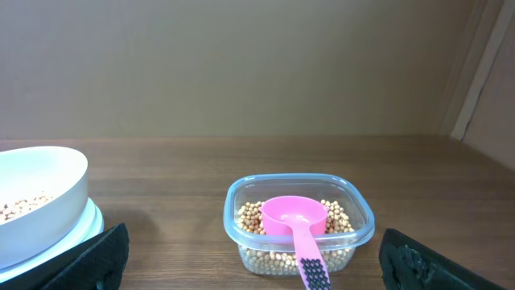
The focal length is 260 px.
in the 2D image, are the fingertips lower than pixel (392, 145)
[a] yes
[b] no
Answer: a
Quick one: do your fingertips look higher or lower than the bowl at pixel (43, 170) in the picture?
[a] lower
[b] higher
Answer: a
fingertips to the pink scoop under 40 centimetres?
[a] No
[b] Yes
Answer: b
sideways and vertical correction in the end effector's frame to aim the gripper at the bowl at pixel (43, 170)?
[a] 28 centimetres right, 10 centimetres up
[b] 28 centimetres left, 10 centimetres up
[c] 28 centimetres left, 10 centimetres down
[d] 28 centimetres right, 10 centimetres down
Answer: c
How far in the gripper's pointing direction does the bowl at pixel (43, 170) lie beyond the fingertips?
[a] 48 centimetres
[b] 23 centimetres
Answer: b
